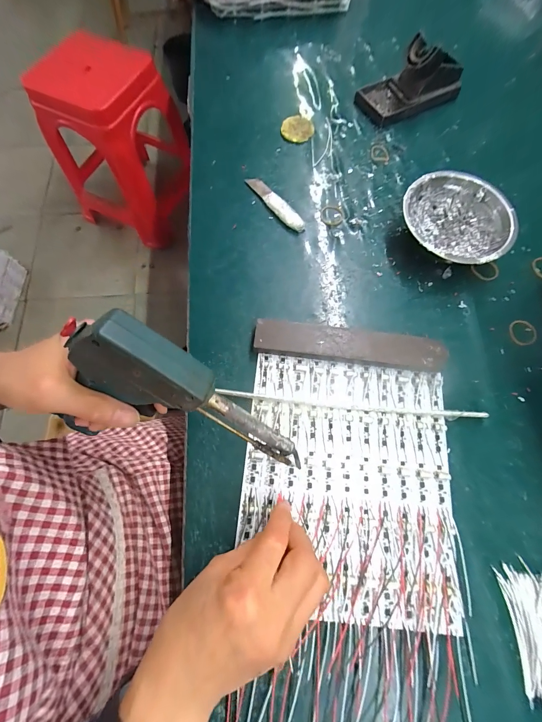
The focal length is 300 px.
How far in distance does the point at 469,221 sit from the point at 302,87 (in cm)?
31.4

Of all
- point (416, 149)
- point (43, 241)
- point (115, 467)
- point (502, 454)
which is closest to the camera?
point (502, 454)

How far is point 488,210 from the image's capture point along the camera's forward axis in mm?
364

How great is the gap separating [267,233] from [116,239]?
1.278 meters

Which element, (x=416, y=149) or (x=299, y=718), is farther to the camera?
(x=416, y=149)

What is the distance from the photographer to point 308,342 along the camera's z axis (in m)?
0.312

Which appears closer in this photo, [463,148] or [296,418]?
[296,418]

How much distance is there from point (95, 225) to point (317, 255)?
4.454 ft

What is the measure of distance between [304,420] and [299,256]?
194 millimetres

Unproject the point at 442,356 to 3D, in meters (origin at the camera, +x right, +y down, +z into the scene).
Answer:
(0.181, -0.005, 0.317)

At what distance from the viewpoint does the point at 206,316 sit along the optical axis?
1.117 ft

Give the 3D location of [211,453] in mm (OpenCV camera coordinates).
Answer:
(-58, 90, 293)

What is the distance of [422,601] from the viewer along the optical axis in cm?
25.6

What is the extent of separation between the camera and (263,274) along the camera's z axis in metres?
0.357

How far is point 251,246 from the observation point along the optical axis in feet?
1.215

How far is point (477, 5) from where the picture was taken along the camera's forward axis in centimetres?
68.6

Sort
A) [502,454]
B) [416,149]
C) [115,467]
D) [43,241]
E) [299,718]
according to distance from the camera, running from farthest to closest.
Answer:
[43,241] → [416,149] → [115,467] → [502,454] → [299,718]

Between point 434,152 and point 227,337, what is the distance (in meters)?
0.392

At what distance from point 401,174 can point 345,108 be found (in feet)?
0.456

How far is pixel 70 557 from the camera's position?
0.740 feet

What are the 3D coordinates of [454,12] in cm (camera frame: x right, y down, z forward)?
(44.4, -84.5, 73.0)

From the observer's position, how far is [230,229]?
1.238ft

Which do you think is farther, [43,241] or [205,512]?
[43,241]
